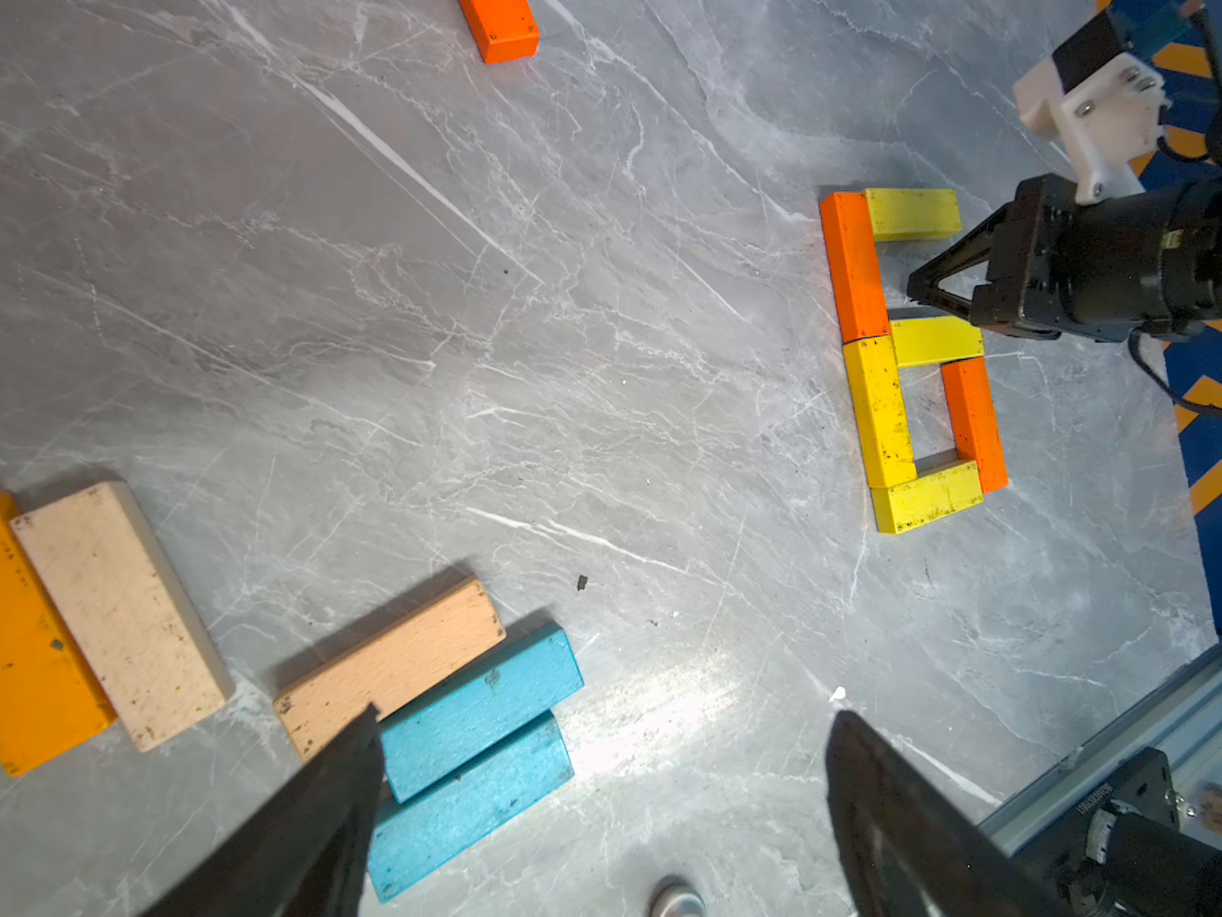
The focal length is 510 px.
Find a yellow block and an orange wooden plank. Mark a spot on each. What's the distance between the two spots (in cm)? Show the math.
Yellow block: pixel (882, 422), depth ≈ 33.1 cm
Orange wooden plank: pixel (964, 377), depth ≈ 36.4 cm
Offset in the image plane ≈ 8.2 cm
Depth offset = 36.4 - 33.1 = 3.3 cm
Total distance = √(offset in the image plane² + depth offset²) = √(8.2² + 3.3²) = 8.8 cm
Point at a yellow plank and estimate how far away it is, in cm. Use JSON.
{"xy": [933, 341], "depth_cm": 35.4}
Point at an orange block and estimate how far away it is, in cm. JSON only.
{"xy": [27, 682], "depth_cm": 17.4}
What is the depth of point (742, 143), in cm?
32.2
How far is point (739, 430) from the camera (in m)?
0.306
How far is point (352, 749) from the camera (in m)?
0.082
